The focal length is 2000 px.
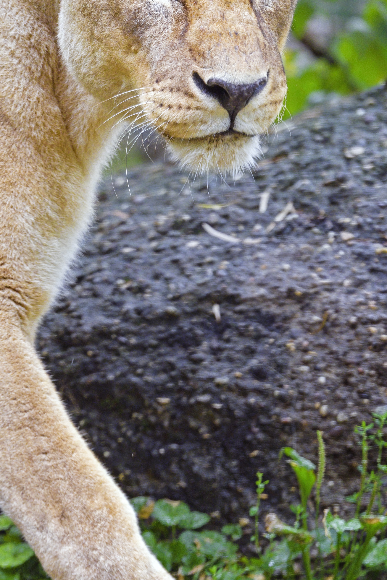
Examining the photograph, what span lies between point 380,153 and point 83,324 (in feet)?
5.32

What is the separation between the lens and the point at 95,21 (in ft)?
20.1

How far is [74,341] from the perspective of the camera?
8.49 meters

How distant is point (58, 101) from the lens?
6.62 m

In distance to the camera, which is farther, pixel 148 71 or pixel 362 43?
pixel 362 43

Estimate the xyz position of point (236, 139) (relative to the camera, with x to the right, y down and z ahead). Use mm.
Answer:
(127, -447, 5929)

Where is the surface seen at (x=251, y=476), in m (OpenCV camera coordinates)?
(0.22, 0.70, 7.48)

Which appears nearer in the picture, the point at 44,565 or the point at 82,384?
the point at 44,565

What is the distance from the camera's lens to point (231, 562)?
713 centimetres

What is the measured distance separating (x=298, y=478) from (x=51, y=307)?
1688mm

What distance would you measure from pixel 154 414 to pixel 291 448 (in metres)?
0.71

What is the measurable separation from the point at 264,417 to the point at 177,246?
1505 millimetres

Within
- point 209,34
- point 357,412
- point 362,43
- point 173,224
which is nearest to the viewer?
point 209,34

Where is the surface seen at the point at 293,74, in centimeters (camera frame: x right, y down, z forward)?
(86, -186, 1726)

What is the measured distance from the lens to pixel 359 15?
1451cm

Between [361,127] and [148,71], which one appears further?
[361,127]

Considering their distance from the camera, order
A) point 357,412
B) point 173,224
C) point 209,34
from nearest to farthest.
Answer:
point 209,34 → point 357,412 → point 173,224

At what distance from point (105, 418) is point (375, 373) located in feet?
3.98

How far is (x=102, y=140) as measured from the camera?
272 inches

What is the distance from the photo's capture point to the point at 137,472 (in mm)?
7846

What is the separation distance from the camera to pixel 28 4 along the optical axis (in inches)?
258

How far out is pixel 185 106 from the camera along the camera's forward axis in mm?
5669

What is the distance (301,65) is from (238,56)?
15413 millimetres
